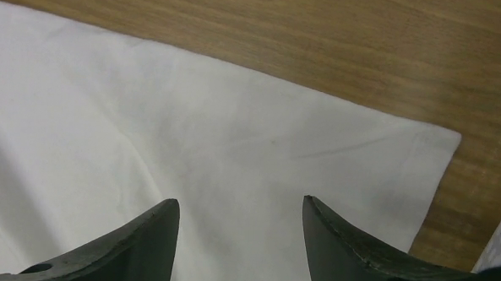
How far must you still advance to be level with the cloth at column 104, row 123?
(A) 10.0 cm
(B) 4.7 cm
A
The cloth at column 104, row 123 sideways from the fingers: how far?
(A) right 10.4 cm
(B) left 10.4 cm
B
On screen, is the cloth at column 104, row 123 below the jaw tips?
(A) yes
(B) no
B
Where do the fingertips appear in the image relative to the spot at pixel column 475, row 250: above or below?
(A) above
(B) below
A
